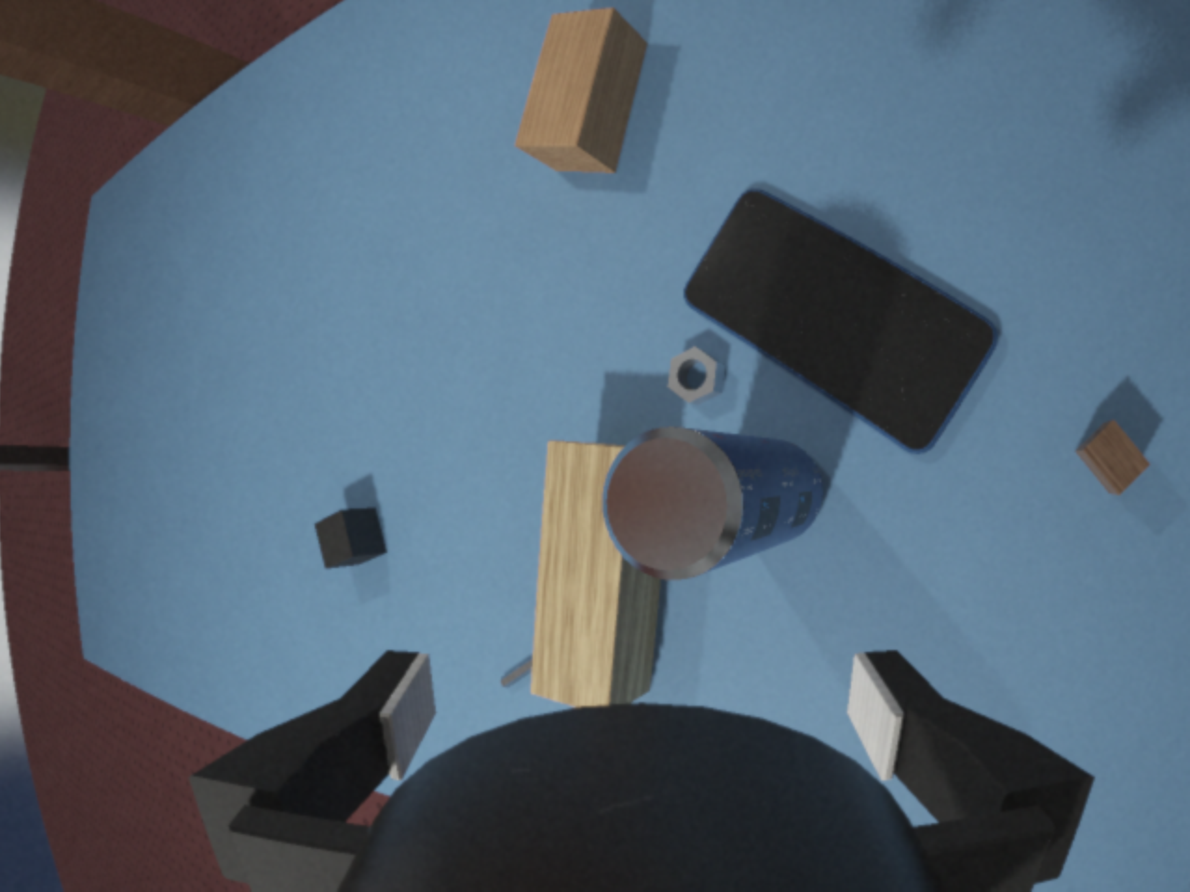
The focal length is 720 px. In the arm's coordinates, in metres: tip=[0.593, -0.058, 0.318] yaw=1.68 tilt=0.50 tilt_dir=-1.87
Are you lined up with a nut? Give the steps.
Nut: pixel (682, 369)
Where the gripper would land: (855, 551)
Offset right in the image: about -0.089 m
Offset up in the image: about 0.094 m
Image right, in the arm's axes = (cos(yaw), sin(yaw)) = (cos(1.68), sin(1.68)) = (-0.109, 0.994)
Image up, in the arm's axes = (-sin(yaw), cos(yaw)) = (-0.994, -0.109)
Move = offset right * image right + offset up * image up = -0.089 * (-0.109, 0.994) + 0.094 * (-0.994, -0.109) = (-0.084, -0.099) m
New position = tip + move = (0.593, -0.058) + (-0.084, -0.099) = (0.509, -0.157) m
Distance to move = sqrt((-0.084)^2 + (-0.099)^2) = 0.130 m
Lined up (within 0.02 m)? 0.130 >= 0.02, so no
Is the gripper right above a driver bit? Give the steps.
Driver bit: pixel (516, 673)
Where the gripper would land: (855, 551)
Offset right in the image: about -0.201 m
Offset up in the image: about -0.085 m
Image right, in the arm's axes = (cos(yaw), sin(yaw)) = (cos(1.68), sin(1.68)) = (-0.109, 0.994)
Image up, in the arm's axes = (-sin(yaw), cos(yaw)) = (-0.994, -0.109)
Move = offset right * image right + offset up * image up = -0.201 * (-0.109, 0.994) + (-0.085) * (-0.994, -0.109) = (0.106, -0.191) m
New position = tip + move = (0.593, -0.058) + (0.106, -0.191) = (0.699, -0.249) m
Distance to move = sqrt(0.106^2 + (-0.191)^2) = 0.218 m
Lined up (within 0.02 m)? 0.218 >= 0.02, so no
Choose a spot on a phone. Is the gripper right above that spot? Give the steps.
Phone: pixel (842, 319)
Where the gripper would land: (855, 551)
Offset right in the image: about -0.004 m
Offset up in the image: about 0.114 m
Image right, in the arm's axes = (cos(yaw), sin(yaw)) = (cos(1.68), sin(1.68)) = (-0.109, 0.994)
Image up, in the arm's axes = (-sin(yaw), cos(yaw)) = (-0.994, -0.109)
Move = offset right * image right + offset up * image up = -0.004 * (-0.109, 0.994) + 0.114 * (-0.994, -0.109) = (-0.113, -0.016) m
New position = tip + move = (0.593, -0.058) + (-0.113, -0.016) = (0.480, -0.074) m
Distance to move = sqrt((-0.113)^2 + (-0.016)^2) = 0.114 m
Lined up (within 0.02 m)? 0.114 >= 0.02, so no
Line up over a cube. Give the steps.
Cube: pixel (351, 537)
Where the gripper would land: (855, 551)
Offset right in the image: about -0.325 m
Offset up in the image: about -0.006 m
Image right, in the arm's axes = (cos(yaw), sin(yaw)) = (cos(1.68), sin(1.68)) = (-0.109, 0.994)
Image up, in the arm's axes = (-sin(yaw), cos(yaw)) = (-0.994, -0.109)
Move = offset right * image right + offset up * image up = -0.325 * (-0.109, 0.994) + (-0.006) * (-0.994, -0.109) = (0.041, -0.322) m
New position = tip + move = (0.593, -0.058) + (0.041, -0.322) = (0.634, -0.380) m
Distance to move = sqrt(0.041^2 + (-0.322)^2) = 0.325 m
Already lined up (within 0.02 m)? 0.325 >= 0.02, so no
